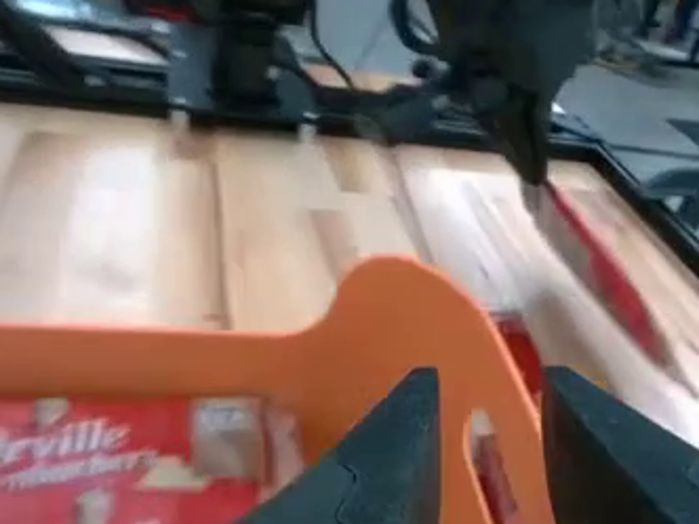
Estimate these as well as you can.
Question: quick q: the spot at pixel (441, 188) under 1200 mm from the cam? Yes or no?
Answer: yes

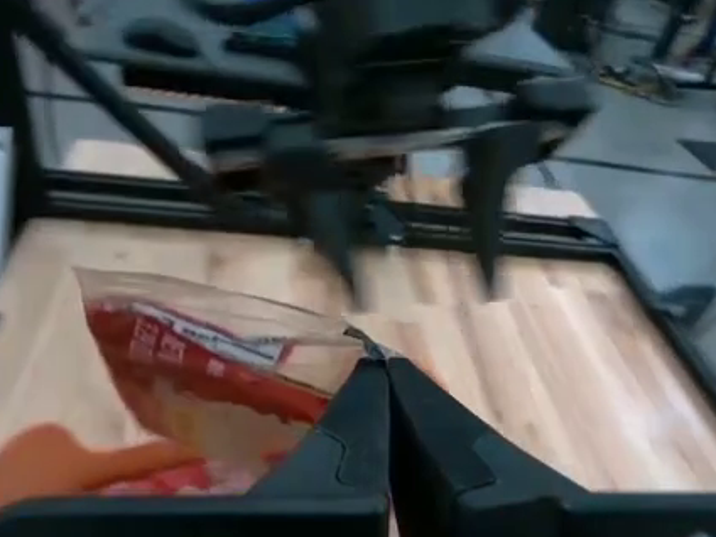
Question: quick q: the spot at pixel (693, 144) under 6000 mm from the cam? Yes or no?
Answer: yes

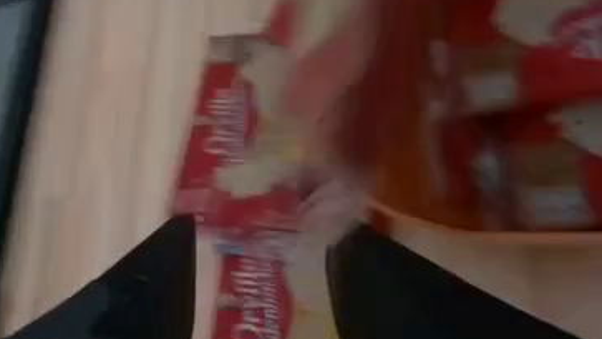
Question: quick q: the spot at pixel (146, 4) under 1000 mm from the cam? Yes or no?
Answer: yes

